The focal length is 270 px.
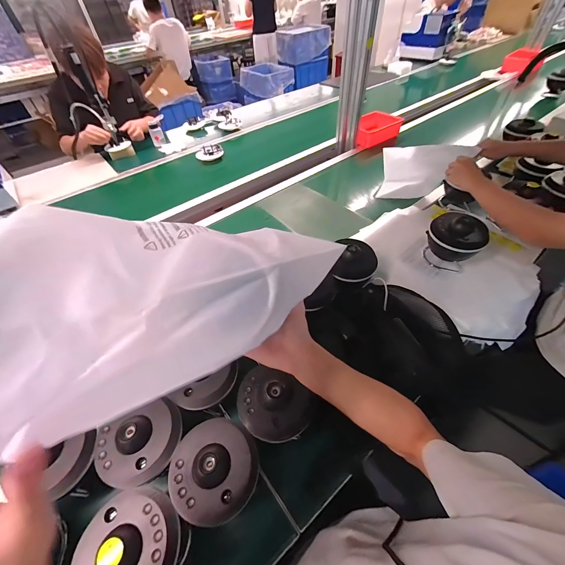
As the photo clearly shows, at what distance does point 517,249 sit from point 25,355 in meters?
0.975

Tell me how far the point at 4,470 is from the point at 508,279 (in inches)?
34.66

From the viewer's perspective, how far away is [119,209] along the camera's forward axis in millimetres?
1246

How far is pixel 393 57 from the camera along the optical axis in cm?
208.4

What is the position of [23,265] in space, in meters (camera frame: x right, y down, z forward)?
(-0.145, -0.010, 0.149)

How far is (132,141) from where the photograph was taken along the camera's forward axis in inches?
50.74

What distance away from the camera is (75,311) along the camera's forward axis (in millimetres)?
167

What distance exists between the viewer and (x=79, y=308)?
0.170m

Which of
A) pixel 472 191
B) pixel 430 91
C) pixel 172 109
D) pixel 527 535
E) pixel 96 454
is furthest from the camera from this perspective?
pixel 172 109

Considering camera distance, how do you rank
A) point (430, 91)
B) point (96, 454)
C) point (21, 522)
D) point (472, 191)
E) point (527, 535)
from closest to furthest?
point (21, 522)
point (527, 535)
point (96, 454)
point (472, 191)
point (430, 91)

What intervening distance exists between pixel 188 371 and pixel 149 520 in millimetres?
283

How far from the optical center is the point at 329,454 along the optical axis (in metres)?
0.497

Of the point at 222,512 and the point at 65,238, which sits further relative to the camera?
the point at 222,512

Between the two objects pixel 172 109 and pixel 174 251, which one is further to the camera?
pixel 172 109

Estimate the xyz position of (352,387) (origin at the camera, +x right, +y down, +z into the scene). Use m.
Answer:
(0.100, 0.151, 0.382)

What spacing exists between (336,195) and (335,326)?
104.3 centimetres

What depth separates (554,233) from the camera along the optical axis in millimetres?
544

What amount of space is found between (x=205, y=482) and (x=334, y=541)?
22.1 centimetres

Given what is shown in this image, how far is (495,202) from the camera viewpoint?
25.32 inches

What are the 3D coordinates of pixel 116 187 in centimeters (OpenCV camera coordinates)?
(-78.0, -44.8, 125.1)

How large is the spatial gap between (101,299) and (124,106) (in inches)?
64.67

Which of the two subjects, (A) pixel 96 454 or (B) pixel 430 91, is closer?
(A) pixel 96 454

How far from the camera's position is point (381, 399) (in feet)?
1.256
